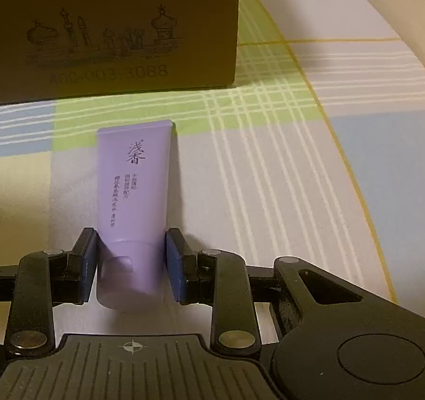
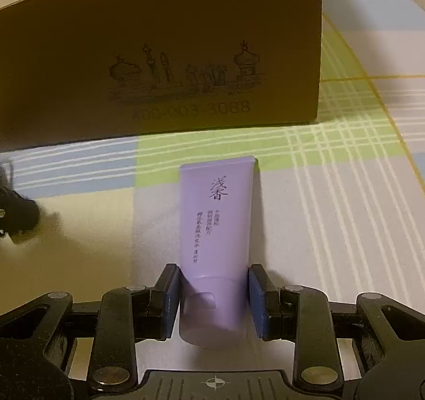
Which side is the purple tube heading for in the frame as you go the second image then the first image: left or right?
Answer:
left
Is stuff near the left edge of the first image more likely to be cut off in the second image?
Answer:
no
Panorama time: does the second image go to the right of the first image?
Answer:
no
